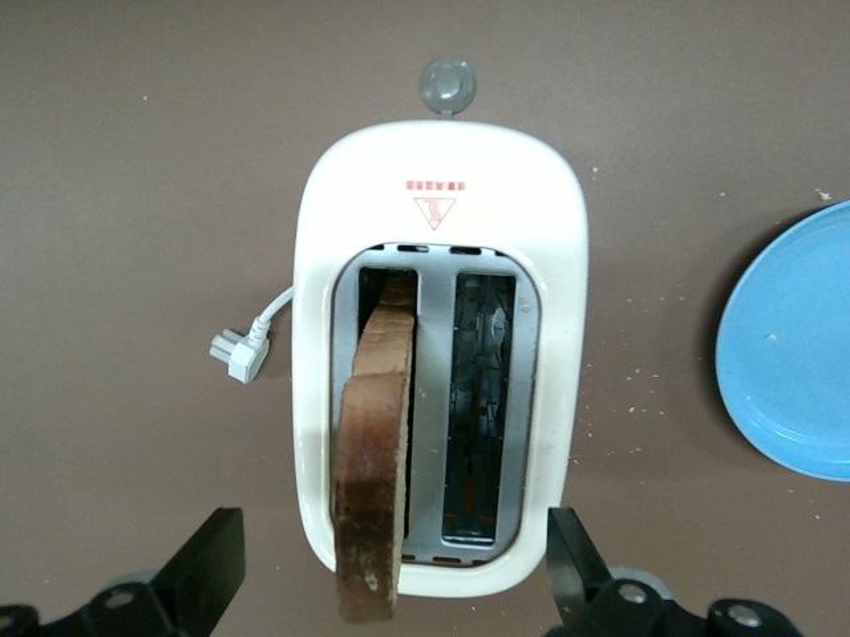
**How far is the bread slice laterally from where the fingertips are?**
Left 0.008 m.

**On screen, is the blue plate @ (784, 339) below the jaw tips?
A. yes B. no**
B.

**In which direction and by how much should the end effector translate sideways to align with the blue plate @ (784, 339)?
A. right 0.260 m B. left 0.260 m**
A.

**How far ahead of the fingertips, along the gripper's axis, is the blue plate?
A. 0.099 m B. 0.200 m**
B.

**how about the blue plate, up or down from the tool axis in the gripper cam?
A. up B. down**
A.

